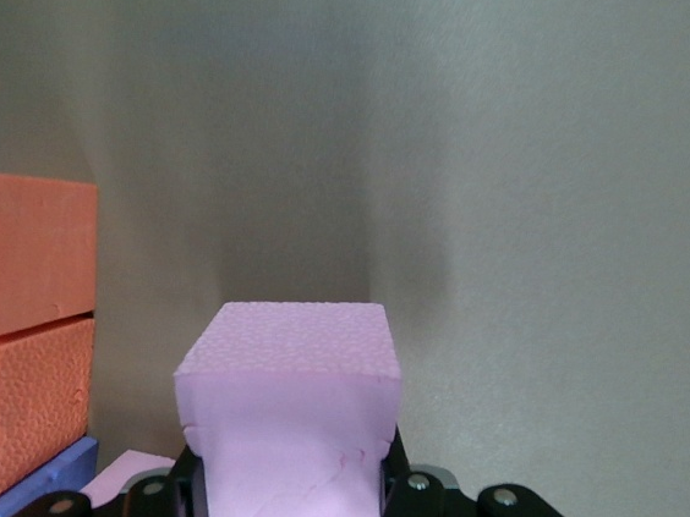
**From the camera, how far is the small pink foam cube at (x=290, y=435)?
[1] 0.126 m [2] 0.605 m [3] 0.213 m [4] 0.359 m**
[1] 0.126 m

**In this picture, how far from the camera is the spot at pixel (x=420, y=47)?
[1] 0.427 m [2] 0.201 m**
[2] 0.201 m

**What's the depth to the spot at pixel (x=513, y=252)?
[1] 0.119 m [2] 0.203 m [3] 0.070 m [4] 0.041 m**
[2] 0.203 m

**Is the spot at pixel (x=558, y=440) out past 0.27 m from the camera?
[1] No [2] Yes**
[1] No

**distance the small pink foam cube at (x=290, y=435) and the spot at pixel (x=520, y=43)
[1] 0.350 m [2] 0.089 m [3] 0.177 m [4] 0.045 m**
[3] 0.177 m

